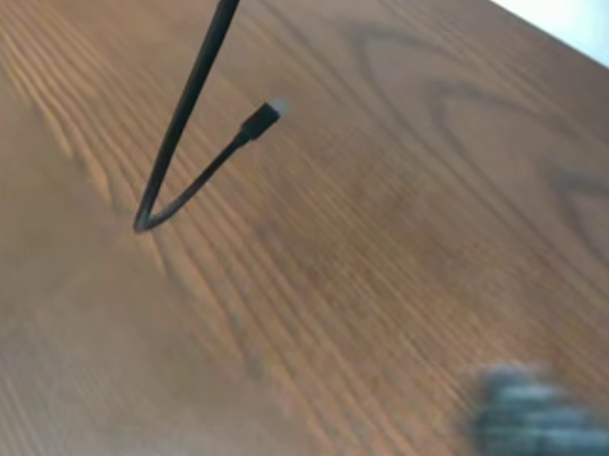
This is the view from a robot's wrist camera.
* **camera range to the spot at <361, 268>:** 0.427 m
* **farther of the spot at <370, 296> and the spot at <234, 61>:** the spot at <234, 61>
* **depth difference (the spot at <104, 40> farther than the spot at <481, 195>):** 0.082 m
* **the spot at <82, 259> depth:** 0.432 m
* **the spot at <361, 268> → the spot at <82, 259> length:** 0.200 m
